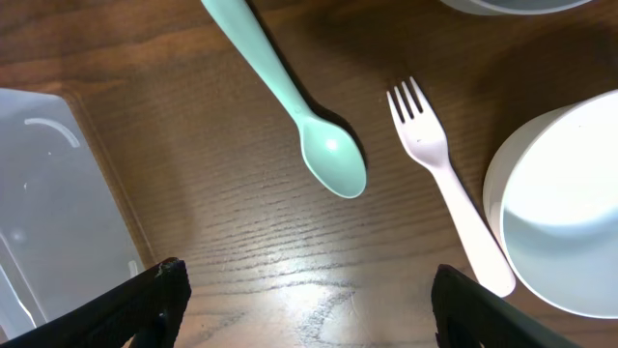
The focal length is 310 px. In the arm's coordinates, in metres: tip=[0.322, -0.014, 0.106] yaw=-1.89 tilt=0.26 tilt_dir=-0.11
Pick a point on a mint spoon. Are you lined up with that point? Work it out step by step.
Mint spoon: at (331, 154)
Spot straight below the gripper: (316, 194)
Offset right in the image ≈ 0.010 m
Offset up in the image ≈ 0.028 m
Image right, in the arm's axes = (cos(yaw), sin(yaw)) = (cos(-1.89), sin(-1.89)) = (-0.314, -0.949)
Image up, in the arm's axes = (-sin(yaw), cos(yaw)) = (0.949, -0.314)
Move = offset right × image right + offset up × image up = 0.010 × (-0.314, -0.949) + 0.028 × (0.949, -0.314) = (0.023, -0.018) m
Goal = tip + move = (0.322, -0.014) + (0.023, -0.018) = (0.345, -0.032) m
Length of the move = √(0.023² + (-0.018)²) = 0.029 m
Lined up (within 0.02 m)? 0.029 ≥ 0.02, so no
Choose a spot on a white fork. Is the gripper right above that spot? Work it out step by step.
White fork: at (419, 129)
Spot straight below the gripper: (316, 194)
Offset right in the image ≈ 0.063 m
Offset up in the image ≈ 0.044 m
Image right, in the arm's axes = (cos(yaw), sin(yaw)) = (cos(-1.89), sin(-1.89)) = (-0.314, -0.949)
Image up, in the arm's axes = (-sin(yaw), cos(yaw)) = (0.949, -0.314)
Move = offset right × image right + offset up × image up = 0.063 × (-0.314, -0.949) + 0.044 × (0.949, -0.314) = (0.022, -0.074) m
Goal = tip + move = (0.322, -0.014) + (0.022, -0.074) = (0.344, -0.088) m
Length of the move = √(0.022² + (-0.074)²) = 0.077 m
Lined up (within 0.02 m)? 0.077 ≥ 0.02, so no
